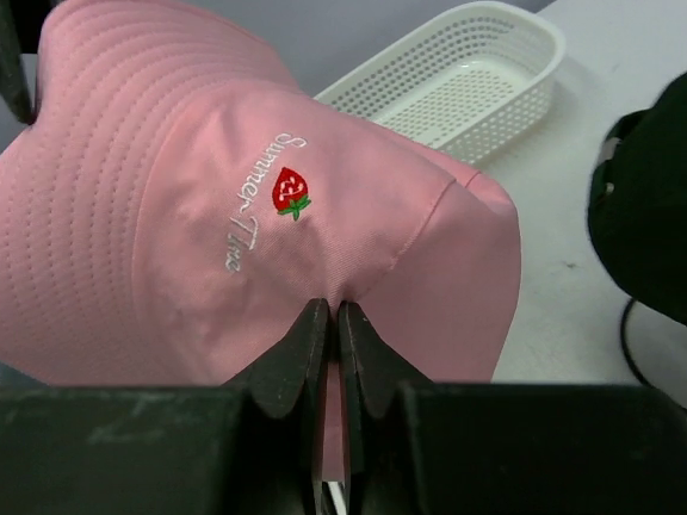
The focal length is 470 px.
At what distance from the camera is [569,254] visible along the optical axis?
1.573ft

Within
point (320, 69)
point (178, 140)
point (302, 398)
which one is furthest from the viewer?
point (320, 69)

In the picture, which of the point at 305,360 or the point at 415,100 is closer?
the point at 305,360

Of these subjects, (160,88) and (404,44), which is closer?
(160,88)

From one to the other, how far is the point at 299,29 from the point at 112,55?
1.861 feet

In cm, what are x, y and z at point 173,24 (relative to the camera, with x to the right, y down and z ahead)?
(-6.7, -9.2, 18.0)

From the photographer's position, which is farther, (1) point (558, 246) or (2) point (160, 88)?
(1) point (558, 246)

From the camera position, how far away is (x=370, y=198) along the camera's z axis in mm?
146

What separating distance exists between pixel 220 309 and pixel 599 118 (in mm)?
560

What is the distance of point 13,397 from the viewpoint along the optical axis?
3.3cm

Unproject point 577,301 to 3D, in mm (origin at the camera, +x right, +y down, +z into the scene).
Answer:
(223, 41, 450)

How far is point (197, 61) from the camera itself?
0.172 m

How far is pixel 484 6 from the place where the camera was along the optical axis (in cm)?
65.0

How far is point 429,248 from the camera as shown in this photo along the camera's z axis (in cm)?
14.8

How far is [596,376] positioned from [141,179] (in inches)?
15.79

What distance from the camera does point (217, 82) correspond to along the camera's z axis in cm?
16.5

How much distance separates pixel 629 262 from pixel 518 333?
0.202m

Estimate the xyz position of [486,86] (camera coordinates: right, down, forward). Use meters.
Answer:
(0.206, -0.248, 0.673)

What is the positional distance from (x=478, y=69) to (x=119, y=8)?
635mm

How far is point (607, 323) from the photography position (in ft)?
1.402

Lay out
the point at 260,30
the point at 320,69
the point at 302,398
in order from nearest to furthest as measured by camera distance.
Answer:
1. the point at 302,398
2. the point at 260,30
3. the point at 320,69

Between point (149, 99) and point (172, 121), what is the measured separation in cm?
1.2

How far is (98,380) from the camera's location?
0.202 m
